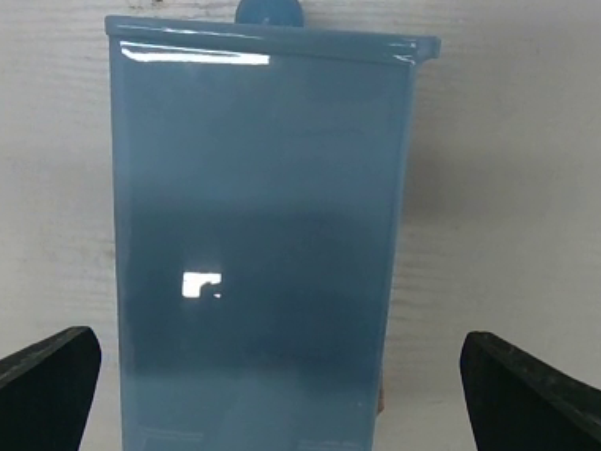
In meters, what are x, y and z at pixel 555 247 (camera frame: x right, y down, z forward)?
(0.095, 0.008, 0.229)

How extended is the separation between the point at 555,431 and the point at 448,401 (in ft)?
0.516

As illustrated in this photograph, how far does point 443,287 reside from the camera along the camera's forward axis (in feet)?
0.764

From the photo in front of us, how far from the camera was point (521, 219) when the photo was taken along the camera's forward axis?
0.743 ft

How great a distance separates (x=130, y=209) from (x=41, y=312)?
4.42 inches

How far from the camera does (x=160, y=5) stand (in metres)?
0.210

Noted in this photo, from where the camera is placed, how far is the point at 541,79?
21.5cm

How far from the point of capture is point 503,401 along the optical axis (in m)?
0.118

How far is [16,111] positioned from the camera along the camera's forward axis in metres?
0.218

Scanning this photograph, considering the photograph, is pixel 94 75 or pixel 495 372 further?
pixel 94 75

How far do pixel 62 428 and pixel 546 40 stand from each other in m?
0.189

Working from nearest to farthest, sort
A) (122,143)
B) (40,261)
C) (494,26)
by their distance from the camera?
(122,143), (494,26), (40,261)

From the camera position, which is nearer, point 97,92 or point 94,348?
point 94,348

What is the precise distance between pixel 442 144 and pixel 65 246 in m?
0.142

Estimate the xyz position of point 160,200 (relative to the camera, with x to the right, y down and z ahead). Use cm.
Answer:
(-3.3, -0.6, 14.8)

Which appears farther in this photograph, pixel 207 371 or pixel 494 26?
pixel 494 26

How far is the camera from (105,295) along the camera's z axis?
0.770ft

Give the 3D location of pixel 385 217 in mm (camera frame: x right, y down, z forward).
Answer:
(20, -2, 149)

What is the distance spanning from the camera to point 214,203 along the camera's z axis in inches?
5.82

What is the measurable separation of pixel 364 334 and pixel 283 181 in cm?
4.4

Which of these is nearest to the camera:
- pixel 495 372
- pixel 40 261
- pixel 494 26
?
pixel 495 372

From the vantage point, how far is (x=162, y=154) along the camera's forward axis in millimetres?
145

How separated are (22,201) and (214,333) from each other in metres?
0.111
